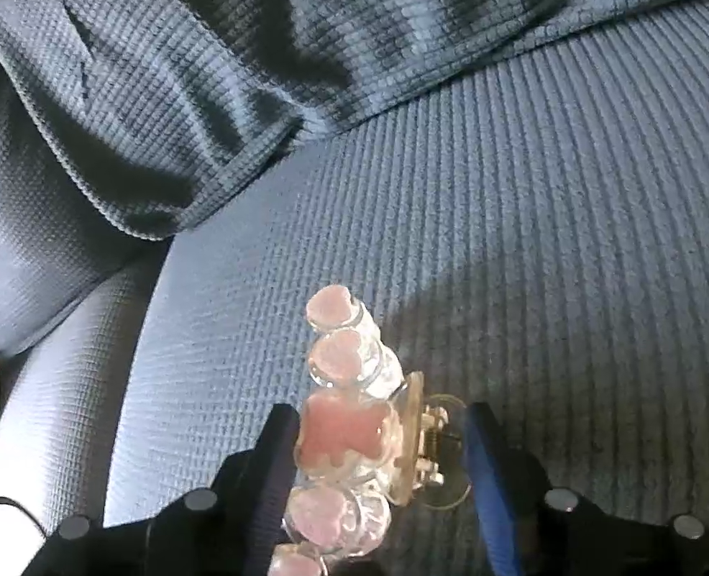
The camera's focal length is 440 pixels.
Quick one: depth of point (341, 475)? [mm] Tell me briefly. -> The camera is separated from point (341, 475) by 119 millimetres.
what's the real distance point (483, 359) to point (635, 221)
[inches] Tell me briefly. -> The real-world distance between point (483, 359) and point (635, 221) is approximately 3.1 inches.
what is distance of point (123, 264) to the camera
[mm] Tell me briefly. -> Point (123, 264) is at a depth of 435 millimetres.
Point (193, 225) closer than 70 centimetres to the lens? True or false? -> True.
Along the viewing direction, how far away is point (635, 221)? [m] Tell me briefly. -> The depth of point (635, 221) is 0.143 metres.
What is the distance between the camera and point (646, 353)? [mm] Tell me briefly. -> The camera is separated from point (646, 353) by 121 millimetres.
